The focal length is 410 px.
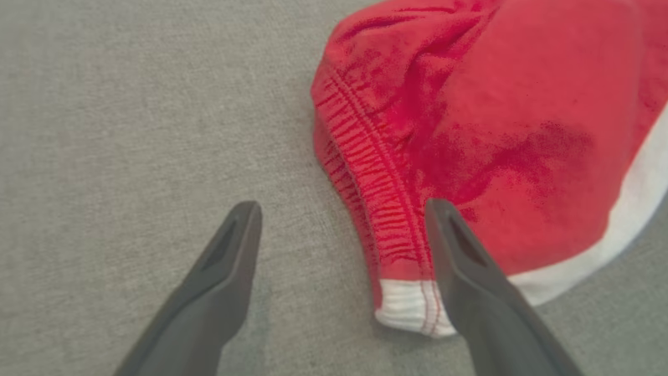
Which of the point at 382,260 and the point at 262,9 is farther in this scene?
the point at 262,9

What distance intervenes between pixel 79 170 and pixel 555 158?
161 millimetres

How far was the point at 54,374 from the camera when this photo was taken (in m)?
0.117

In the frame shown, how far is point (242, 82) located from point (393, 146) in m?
0.088

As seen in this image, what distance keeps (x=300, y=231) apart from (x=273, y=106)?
0.064 m

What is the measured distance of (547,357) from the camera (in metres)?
0.063

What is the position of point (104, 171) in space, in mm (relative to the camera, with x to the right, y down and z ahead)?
(-85, -6, 154)

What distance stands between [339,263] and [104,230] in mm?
81

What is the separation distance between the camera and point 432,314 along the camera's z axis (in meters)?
0.122

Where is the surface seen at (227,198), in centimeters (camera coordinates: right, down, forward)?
(-4.0, 0.4, 15.5)

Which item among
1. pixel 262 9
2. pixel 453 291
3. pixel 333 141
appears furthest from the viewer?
pixel 262 9

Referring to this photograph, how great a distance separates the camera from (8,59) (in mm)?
181

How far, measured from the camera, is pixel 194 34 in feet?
0.681

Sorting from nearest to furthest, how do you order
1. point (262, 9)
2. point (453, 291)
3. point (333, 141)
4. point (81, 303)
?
point (453, 291) → point (81, 303) → point (333, 141) → point (262, 9)

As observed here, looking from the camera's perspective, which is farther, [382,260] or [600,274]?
[600,274]

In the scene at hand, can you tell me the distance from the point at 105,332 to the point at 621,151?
0.541 feet

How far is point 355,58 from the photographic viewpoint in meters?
0.147

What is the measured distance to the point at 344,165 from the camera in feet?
0.521

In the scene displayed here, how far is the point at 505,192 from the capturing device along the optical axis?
0.119m

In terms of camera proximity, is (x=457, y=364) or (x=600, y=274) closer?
(x=457, y=364)

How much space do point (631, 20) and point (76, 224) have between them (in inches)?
7.94

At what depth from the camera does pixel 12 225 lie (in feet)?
0.451

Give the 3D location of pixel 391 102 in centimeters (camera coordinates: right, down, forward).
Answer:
(2.0, -3.1, 14.6)
